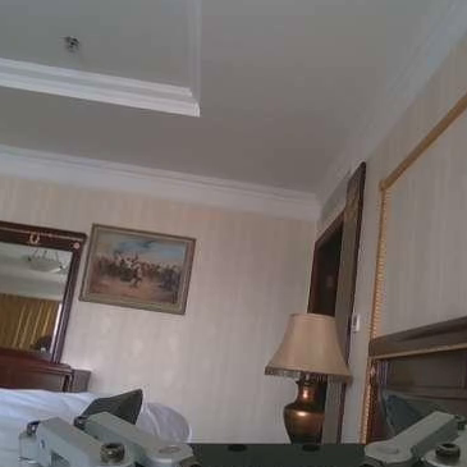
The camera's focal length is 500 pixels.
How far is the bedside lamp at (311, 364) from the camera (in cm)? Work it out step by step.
Real size ≈ 53.7 cm
Opposite edges: (284, 421), (333, 319)
Size in pixels = sqrt((333 - 284)^2 + (421 - 319)^2) = 113 px
Distance = focal length * real size / size in pixels = 500 * 53.7 / 113 = 237.6 cm
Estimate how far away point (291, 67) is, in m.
2.42
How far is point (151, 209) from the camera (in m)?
3.80
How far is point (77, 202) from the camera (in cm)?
376.9
